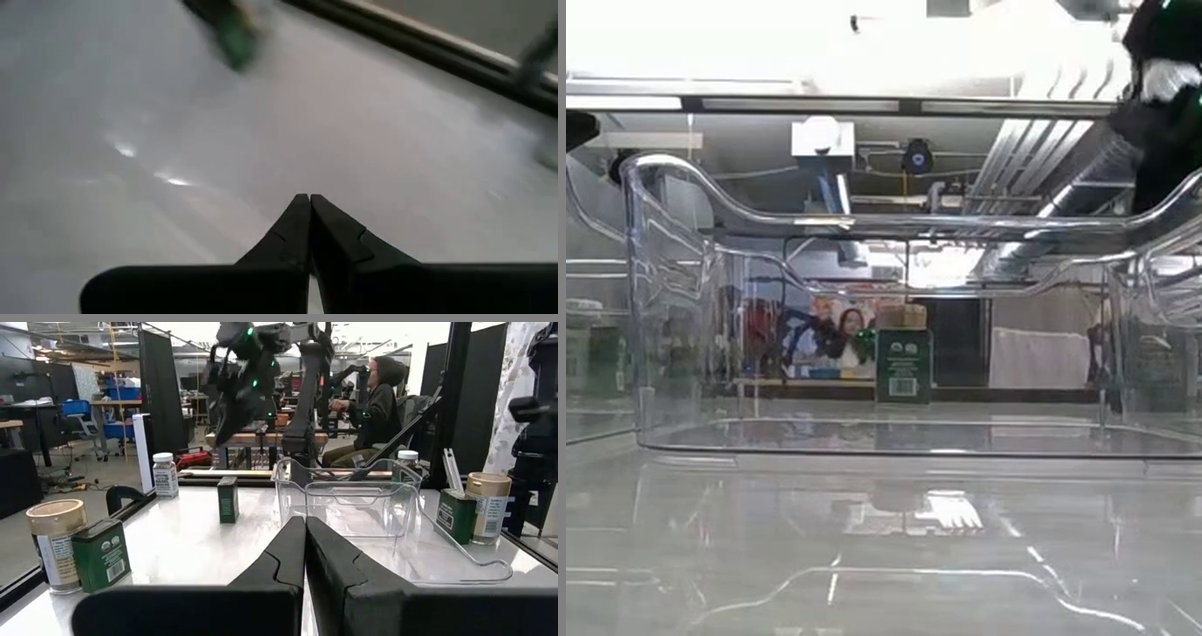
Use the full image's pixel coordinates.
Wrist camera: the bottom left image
[request] Please say whether the boxy spices @ (101, 553) lies to the right of the robot's hand.
[reply] No
[request] How much does the wrist need to advance for the fingertips to be even with the boxy spices @ (101, 553) (cm)?
[reply] Close to 21 cm.
